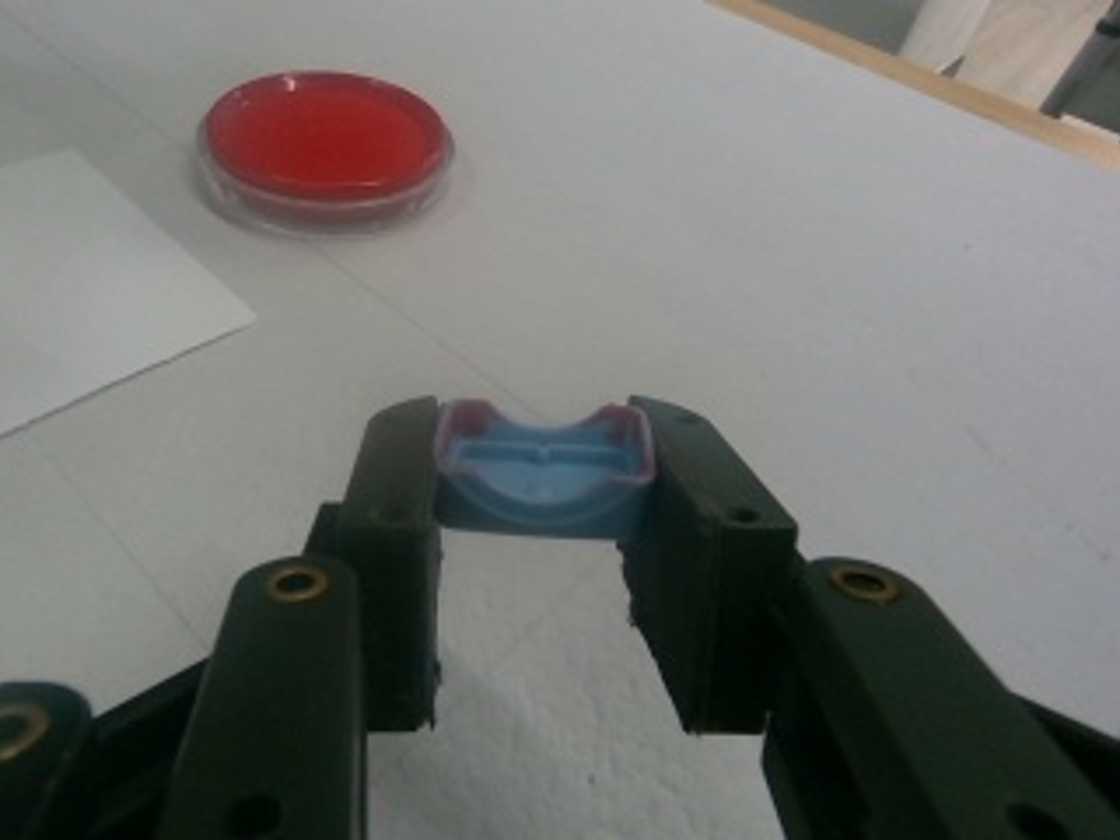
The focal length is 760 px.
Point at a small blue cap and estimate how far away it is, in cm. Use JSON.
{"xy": [537, 470], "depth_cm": 8.0}
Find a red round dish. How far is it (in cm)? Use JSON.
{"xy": [323, 141], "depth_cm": 23.7}
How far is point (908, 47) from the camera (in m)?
1.448
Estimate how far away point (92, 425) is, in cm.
17.0
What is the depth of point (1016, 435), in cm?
20.2
